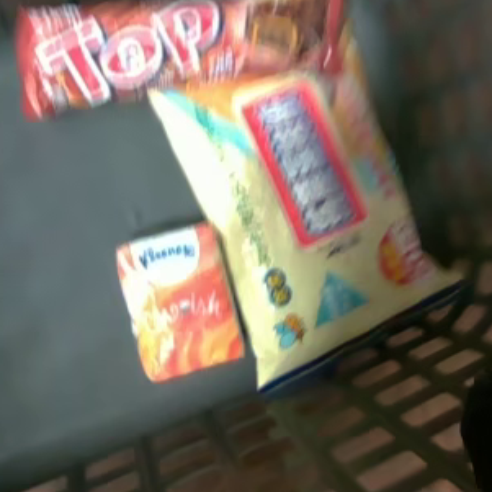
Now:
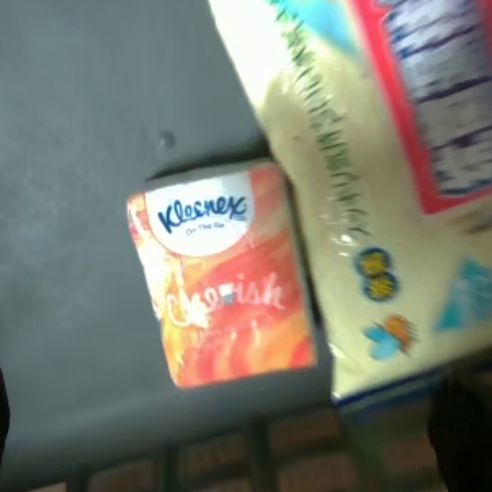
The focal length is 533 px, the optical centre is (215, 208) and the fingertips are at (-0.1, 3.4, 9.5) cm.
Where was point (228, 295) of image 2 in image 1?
[185, 307]
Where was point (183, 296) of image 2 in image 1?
[156, 311]
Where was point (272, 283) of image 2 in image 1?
[213, 298]
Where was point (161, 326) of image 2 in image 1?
[137, 338]
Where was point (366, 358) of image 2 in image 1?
[277, 348]
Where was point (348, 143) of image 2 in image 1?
[254, 205]
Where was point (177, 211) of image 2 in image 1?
[150, 255]
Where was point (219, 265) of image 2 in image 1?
[179, 288]
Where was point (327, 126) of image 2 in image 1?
[241, 197]
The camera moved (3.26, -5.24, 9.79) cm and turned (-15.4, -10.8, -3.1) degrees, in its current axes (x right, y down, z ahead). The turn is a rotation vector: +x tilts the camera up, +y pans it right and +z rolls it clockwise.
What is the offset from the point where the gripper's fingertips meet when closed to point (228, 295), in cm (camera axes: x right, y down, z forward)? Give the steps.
In image 1: (185, 307)
Lens distortion: small
Corrected for the turn = (185, 307) rotated by (15.4, 10.8, 3.1) degrees = (285, 163)
Shift in y = 163 - 295 = -132 px
Pixels from centre = 163 - 208 = -45 px
Depth = (focal length * move down - pixels from centre * move ahead) / shift = (533 * (-5.24) - (-45) * 9.79) / (-132) = (-2792.92 - (-440.55)) / (-132) = -2352.37 / (-132) = 17.8 cm
Right of the camera = (x - centre x) * depth / focal length = (228 - 215) * 17.8 / 533 = 0.4 cm
Down from the camera = (y - centre y) * depth / focal length = (295 - 208) * 17.8 / 533 = 2.9 cm
Offset = (right, down, depth) - fingertips = (0.4, 2.9, 17.8) - (-0.1, 3.4, 9.5) = (0.5, -0.5, 8.3) cm
If I closed now, would that point be between the fingertips? no
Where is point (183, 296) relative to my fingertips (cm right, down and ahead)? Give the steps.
In image 1: (156, 311)
Lens distortion: small
Corrected for the turn = (156, 311) rotated by (15.4, 10.8, 3.1) degrees = (256, 165)
Shift in y = 165 - 296 = -131 px
Pixels from centre = 165 - 208 = -43 px
Depth = (focal length * move down - pixels from centre * move ahead) / shift = (533 * (-5.24) - (-43) * 9.79) / (-131) = (-2792.92 - (-420.97)) / (-131) = -2371.95 / (-131) = 18.1 cm
Right of the camera = (x - centre x) * depth / focal length = (183 - 215) * 18.1 / 533 = -1.1 cm
Down from the camera = (y - centre y) * depth / focal length = (296 - 208) * 18.1 / 533 = 3.0 cm
Offset = (right, down, depth) - fingertips = (-1.1, 3.0, 18.1) - (-0.1, 3.4, 9.5) = (-1.0, -0.4, 8.6) cm
If I closed now, would that point be between the fingertips? no
